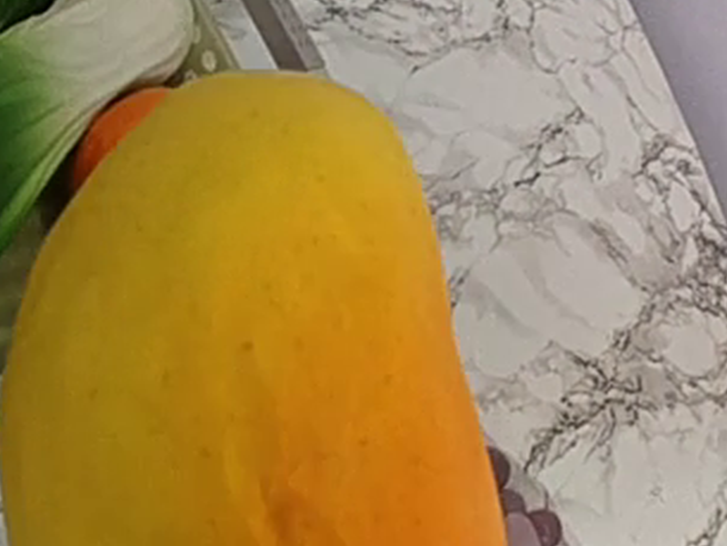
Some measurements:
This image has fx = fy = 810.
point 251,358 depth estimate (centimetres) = 7.1
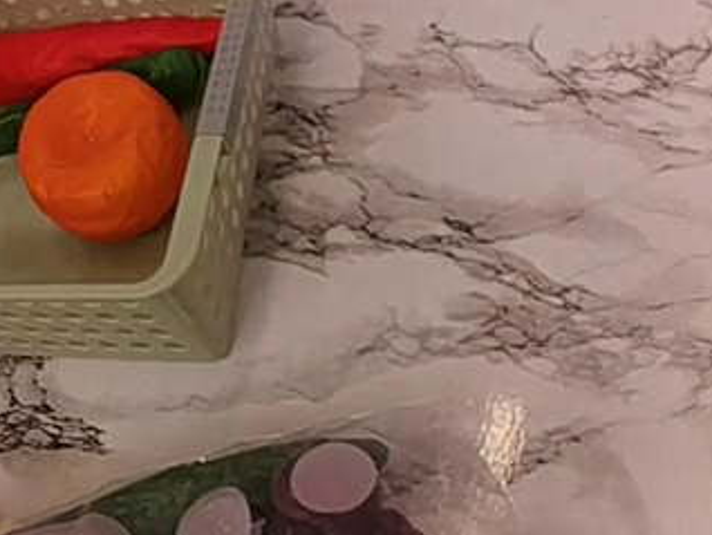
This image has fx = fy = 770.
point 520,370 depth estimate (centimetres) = 29.7
